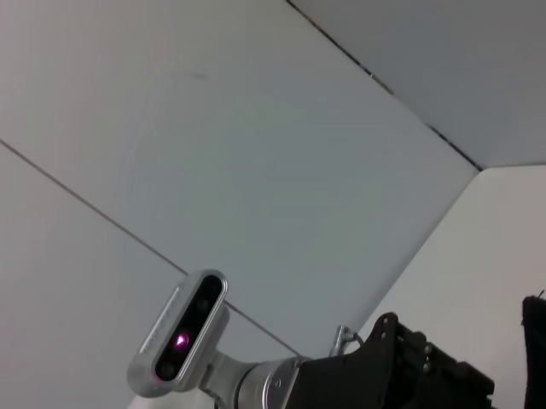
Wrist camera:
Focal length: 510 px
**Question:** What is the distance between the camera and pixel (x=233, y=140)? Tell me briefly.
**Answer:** It's 0.750 meters away.

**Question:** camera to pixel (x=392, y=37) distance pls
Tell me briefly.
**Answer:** 0.675 meters or so.

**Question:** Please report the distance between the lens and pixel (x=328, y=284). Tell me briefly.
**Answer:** It's roughly 0.796 meters from the lens.

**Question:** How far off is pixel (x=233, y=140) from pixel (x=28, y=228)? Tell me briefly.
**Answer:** 0.304 meters

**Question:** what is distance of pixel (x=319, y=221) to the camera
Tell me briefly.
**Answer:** Maybe 0.786 meters.

